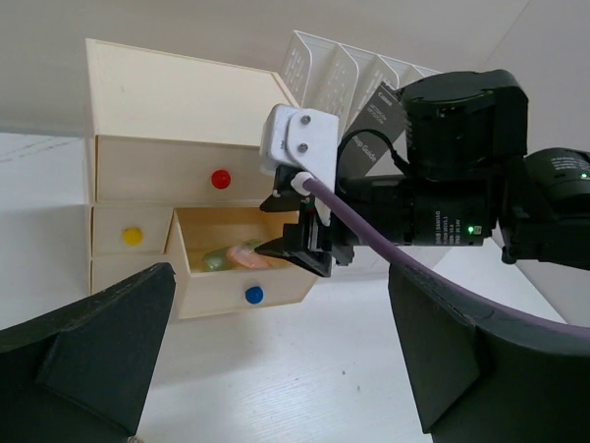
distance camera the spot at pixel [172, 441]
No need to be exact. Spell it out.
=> three hundred eighty-one millimetres
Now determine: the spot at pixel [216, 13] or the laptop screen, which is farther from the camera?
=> no laptop screen visible
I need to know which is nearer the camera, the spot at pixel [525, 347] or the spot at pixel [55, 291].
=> the spot at pixel [525, 347]
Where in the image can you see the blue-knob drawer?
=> [222, 288]
